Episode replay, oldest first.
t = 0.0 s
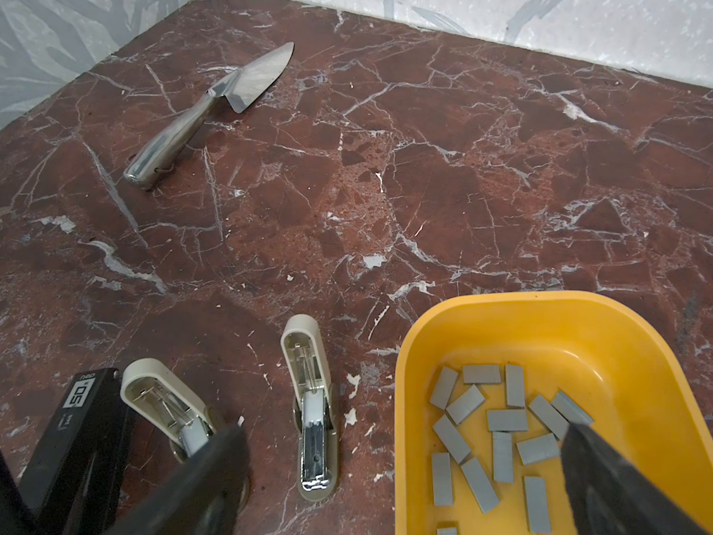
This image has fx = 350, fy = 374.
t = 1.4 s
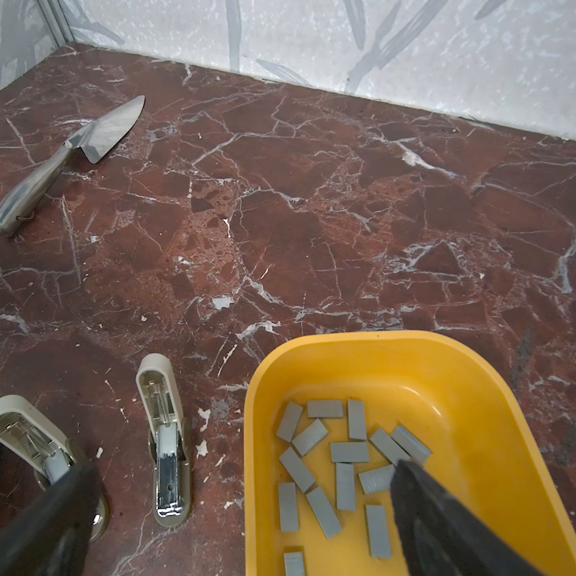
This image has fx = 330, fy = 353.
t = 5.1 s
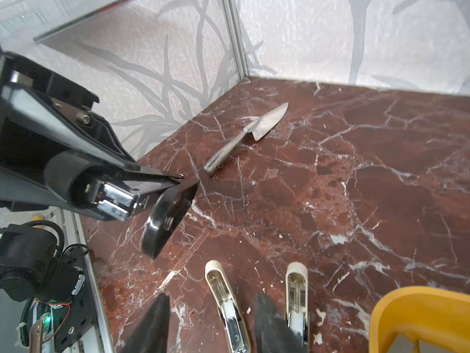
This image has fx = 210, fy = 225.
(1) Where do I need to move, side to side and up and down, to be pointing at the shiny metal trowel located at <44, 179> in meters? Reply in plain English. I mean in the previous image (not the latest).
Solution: Shift 0.236 m left and 0.022 m up.
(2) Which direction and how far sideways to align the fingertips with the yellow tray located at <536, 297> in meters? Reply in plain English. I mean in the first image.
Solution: Probably 0.091 m right.
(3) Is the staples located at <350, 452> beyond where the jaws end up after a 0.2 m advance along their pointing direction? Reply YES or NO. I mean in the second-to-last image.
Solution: NO
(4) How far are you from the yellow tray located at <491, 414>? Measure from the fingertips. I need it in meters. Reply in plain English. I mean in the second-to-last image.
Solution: About 0.198 m straight-line.
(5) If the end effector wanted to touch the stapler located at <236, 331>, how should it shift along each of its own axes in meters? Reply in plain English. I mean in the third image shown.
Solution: Go 0.035 m right, 0.178 m down and 0.088 m forward.
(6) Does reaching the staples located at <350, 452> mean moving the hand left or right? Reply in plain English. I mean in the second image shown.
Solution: right
